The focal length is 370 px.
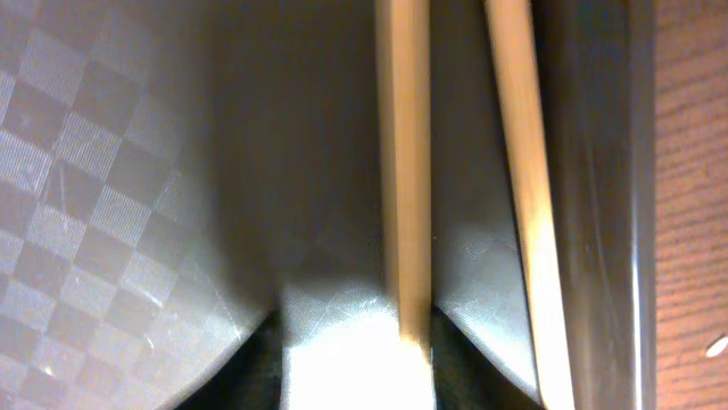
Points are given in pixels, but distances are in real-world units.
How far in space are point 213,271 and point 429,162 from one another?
6.1cm

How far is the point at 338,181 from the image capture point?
0.09 meters

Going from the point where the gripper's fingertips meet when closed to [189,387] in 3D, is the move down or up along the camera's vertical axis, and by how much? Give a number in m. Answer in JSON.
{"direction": "down", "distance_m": 0.019}

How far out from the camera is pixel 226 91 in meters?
0.08

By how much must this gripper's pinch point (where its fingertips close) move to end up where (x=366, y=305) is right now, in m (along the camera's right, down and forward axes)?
(0.002, -0.008, 0.002)

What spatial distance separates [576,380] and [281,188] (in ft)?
0.31

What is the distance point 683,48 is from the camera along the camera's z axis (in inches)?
3.12

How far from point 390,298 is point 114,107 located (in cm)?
8.0

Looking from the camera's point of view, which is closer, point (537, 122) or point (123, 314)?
point (537, 122)

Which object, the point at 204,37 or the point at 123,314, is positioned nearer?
the point at 204,37

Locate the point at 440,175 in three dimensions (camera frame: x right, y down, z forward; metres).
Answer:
(0.019, -0.006, 0.086)

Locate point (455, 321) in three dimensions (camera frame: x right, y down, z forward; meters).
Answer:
(0.024, 0.030, 0.095)

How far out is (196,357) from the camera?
0.10 metres

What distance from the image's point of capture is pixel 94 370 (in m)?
0.10

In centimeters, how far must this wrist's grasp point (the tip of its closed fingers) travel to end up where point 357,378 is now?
1.7

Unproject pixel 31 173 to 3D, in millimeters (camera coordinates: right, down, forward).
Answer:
(-80, -7, 89)

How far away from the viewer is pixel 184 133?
85 mm

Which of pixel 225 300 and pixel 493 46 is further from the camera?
pixel 225 300

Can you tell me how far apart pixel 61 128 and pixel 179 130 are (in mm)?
28

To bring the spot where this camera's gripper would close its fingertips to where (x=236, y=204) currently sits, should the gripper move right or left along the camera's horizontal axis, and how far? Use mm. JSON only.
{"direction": "left", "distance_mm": 30}

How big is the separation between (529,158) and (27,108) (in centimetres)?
11.3

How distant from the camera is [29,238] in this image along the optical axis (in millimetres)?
93

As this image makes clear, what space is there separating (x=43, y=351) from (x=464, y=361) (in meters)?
0.12

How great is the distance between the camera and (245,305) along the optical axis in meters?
0.10

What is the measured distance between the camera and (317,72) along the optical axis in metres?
0.08
